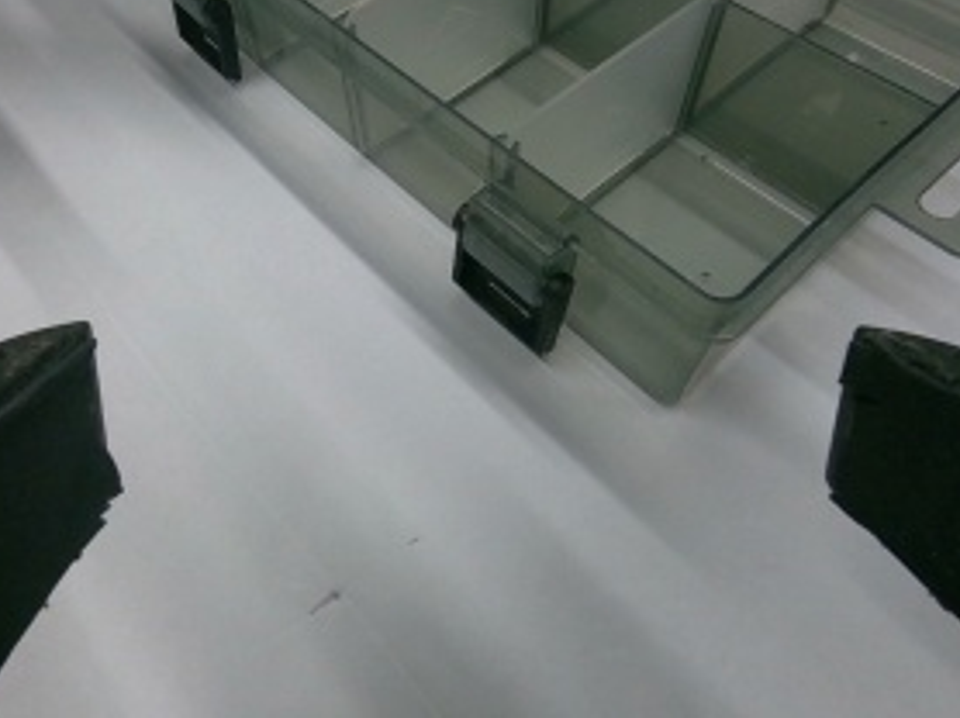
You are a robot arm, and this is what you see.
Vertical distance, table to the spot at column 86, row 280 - 0 in.
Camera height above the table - 6 in.
